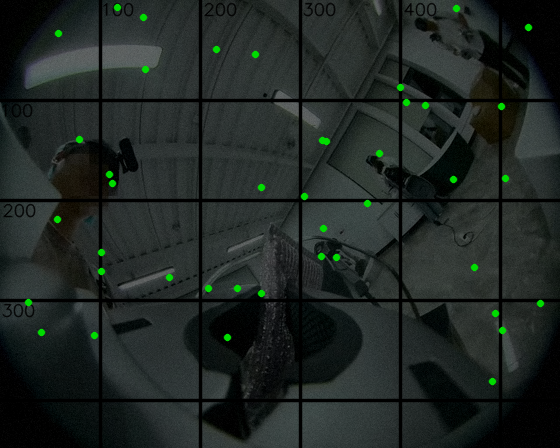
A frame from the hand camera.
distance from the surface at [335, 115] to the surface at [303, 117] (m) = 1.56
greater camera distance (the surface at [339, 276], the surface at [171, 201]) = surface at [171, 201]
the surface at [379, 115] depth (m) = 2.03
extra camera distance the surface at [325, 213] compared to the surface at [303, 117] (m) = 1.78
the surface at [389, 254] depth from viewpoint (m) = 2.20
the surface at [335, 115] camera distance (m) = 2.51
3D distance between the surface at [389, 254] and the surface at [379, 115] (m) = 3.05
